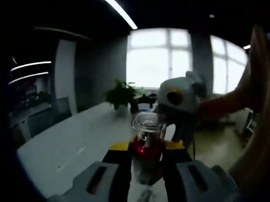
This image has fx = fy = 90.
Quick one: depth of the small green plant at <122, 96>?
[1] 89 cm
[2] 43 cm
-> 1
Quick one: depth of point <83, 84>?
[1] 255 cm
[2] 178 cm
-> 1
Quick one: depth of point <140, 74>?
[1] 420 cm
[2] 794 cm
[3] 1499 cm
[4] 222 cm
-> 4
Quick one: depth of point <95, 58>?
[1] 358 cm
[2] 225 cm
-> 2
